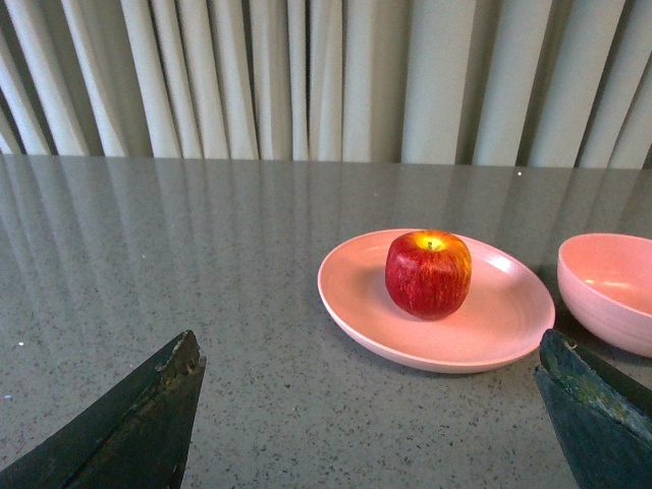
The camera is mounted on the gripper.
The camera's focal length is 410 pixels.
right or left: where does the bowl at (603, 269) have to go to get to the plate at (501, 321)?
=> left
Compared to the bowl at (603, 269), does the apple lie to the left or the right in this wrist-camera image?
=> left
